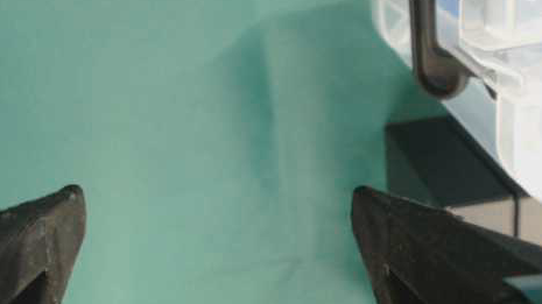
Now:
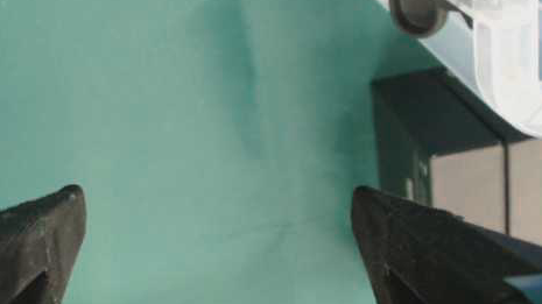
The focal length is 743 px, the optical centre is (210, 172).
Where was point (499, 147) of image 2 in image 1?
[510, 202]
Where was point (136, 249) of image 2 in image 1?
[149, 279]
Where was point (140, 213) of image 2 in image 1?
[155, 245]
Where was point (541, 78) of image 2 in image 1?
out of view
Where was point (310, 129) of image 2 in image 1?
[324, 170]
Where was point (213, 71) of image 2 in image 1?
[233, 111]
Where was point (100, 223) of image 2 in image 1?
[116, 252]
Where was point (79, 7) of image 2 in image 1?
[107, 46]
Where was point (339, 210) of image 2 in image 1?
[349, 247]
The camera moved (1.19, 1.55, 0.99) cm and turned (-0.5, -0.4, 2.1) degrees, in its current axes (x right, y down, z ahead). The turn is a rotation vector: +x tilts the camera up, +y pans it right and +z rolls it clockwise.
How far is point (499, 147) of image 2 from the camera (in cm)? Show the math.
Same point in image 1: (510, 202)
Lens distortion: small
Corrected for the turn = (510, 202) rotated by (0.5, 0.4, -2.1) degrees = (517, 184)
Parallax in y = 184 - 147 = 37 px
Pixels from centre = 184 - 172 = 12 px
Depth = (focal length * move down - pixels from centre * move ahead) / parallax = (743 * 1.55 - 12 * 0.99) / 37 = (1151.65 - 11.88) / 37 = 1139.77 / 37 = 30.8 cm
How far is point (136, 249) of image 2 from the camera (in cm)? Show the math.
Same point in image 1: (149, 279)
Lens distortion: small
Corrected for the turn = (149, 279) rotated by (0.5, 0.4, -2.1) degrees = (158, 274)
Parallax in y = 274 - 249 = 25 px
Pixels from centre = 274 - 172 = 102 px
Depth = (focal length * move down - pixels from centre * move ahead) / parallax = (743 * 1.55 - 102 * 0.99) / 25 = (1151.65 - 100.98) / 25 = 1050.67 / 25 = 42.0 cm
